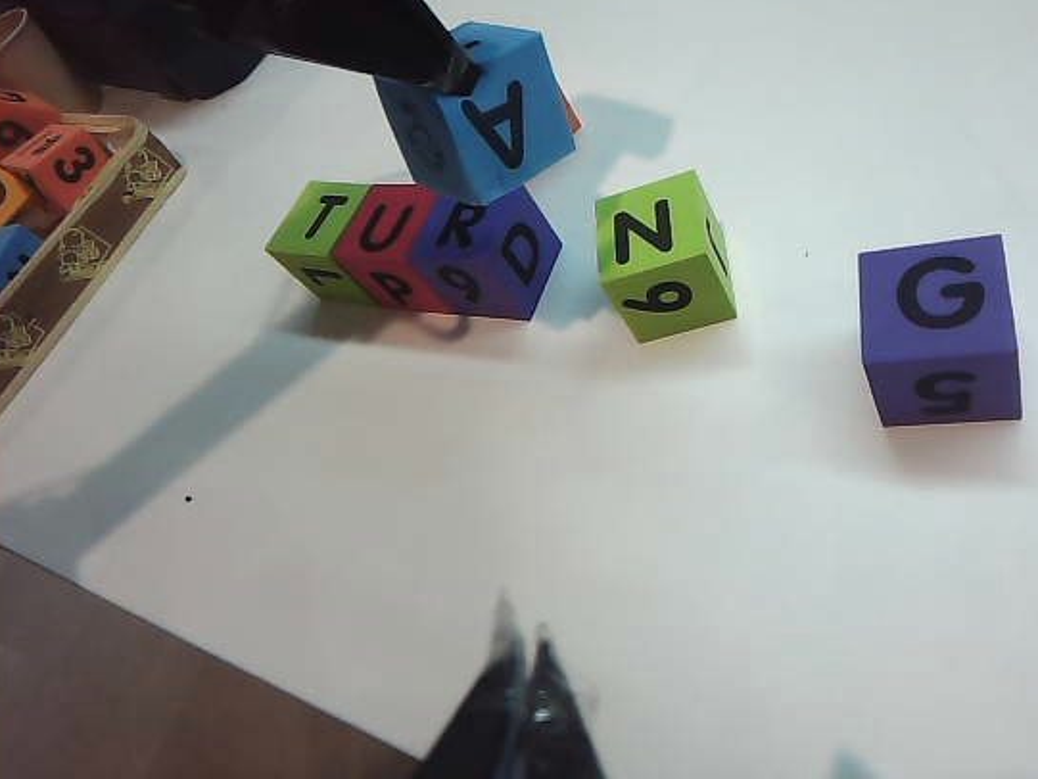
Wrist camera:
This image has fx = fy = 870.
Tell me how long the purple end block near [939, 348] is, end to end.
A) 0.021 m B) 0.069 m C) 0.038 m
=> B) 0.069 m
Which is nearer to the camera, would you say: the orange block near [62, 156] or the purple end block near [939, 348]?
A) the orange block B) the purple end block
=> B) the purple end block
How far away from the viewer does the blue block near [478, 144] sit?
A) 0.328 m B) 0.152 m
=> A) 0.328 m
